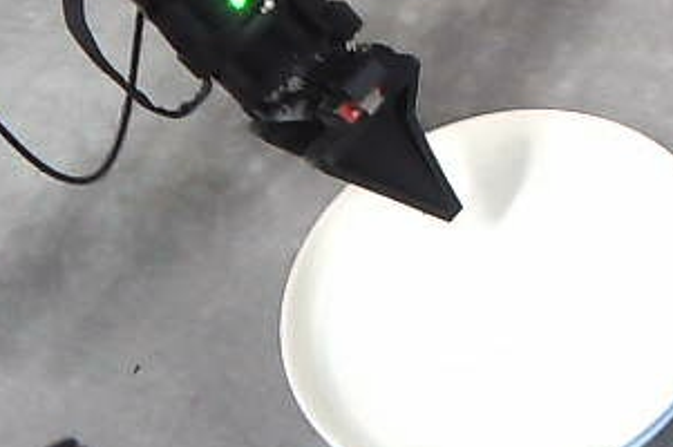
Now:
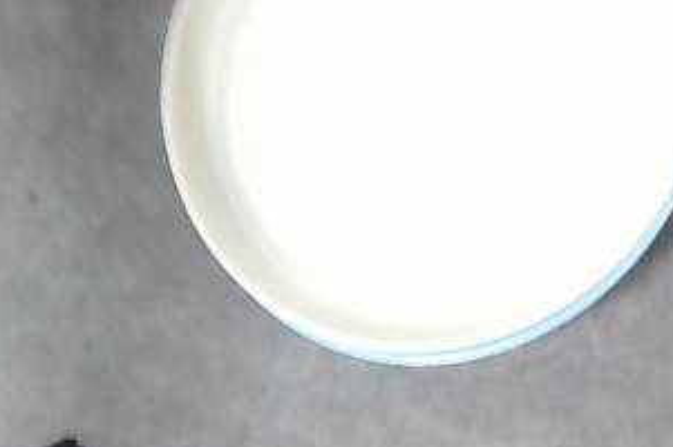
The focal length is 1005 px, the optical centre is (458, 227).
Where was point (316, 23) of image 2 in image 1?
[405, 251]
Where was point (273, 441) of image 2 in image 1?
out of view
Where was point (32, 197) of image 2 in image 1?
[137, 367]
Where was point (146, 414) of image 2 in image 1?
out of view
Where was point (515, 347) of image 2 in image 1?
out of view
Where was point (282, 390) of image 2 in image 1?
out of view
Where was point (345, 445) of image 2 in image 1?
out of view
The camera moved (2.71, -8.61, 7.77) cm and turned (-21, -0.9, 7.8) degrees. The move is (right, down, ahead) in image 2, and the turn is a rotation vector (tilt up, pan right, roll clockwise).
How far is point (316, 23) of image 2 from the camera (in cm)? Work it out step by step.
In image 1: (405, 251)
Lens distortion: small
With the camera's turn undone = (405, 251) rotated by (21, 0.9, -7.8) degrees = (396, -124)
Shift in y = -124 − 23 = -147 px
Pixels from centre = -124 − 227 = -351 px
Depth = (focal length × move down − pixels from centre × move ahead) ÷ shift = (1005 × (-8.61) − (-351) × 7.77) ÷ (-147) = (-8653.05 − (-2727.27)) ÷ (-147) = -5925.78 ÷ (-147) = 40.3 cm
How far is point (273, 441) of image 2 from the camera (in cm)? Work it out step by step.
In image 1: out of view, so can't triangulate
Estimated depth ≈ 38.7 cm
